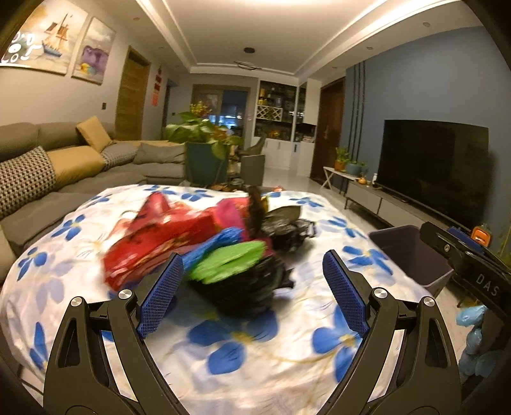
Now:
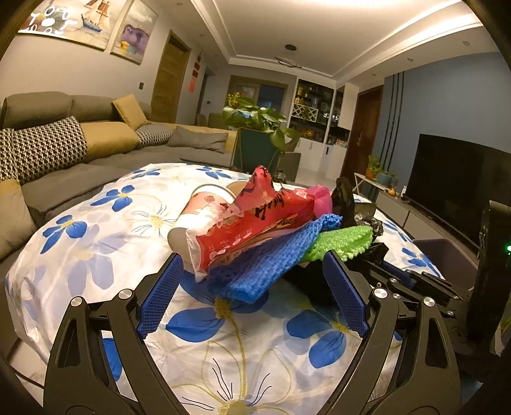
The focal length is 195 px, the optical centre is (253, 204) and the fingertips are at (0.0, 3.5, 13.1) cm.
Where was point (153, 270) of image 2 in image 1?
[91, 286]
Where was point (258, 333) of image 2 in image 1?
[161, 337]
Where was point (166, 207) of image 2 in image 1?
[105, 232]
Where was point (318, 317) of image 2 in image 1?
[219, 327]
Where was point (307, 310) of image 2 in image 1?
[209, 320]
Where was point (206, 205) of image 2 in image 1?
[120, 230]
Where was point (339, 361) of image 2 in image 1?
[239, 371]
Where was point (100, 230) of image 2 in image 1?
[55, 258]
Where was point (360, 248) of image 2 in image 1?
[238, 268]
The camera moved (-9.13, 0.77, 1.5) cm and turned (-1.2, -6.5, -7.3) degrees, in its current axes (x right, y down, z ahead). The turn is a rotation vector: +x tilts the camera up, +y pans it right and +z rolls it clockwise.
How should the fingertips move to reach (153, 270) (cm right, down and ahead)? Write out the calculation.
Match in image 1: (91, 286)
Lens distortion: too large to triangulate
Estimated depth ≈ 16.6 cm
Right of the camera ≈ -9.9 cm
Down from the camera ≈ 6.5 cm
Offset = (right, down, depth) − fingertips = (-9.9, 6.5, 16.6) − (0.0, 3.5, 13.1) = (-9.9, 3.0, 3.5) cm
If I closed now, would that point be between the fingertips? no
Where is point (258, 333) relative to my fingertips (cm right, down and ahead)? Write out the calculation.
Match in image 1: (161, 337)
Lens distortion: too large to triangulate
Estimated depth ≈ 13.7 cm
Right of the camera ≈ 0.4 cm
Down from the camera ≈ 10.7 cm
Offset = (right, down, depth) − fingertips = (0.4, 10.7, 13.7) − (0.0, 3.5, 13.1) = (0.4, 7.2, 0.6) cm
If I closed now, would that point be between the fingertips? no
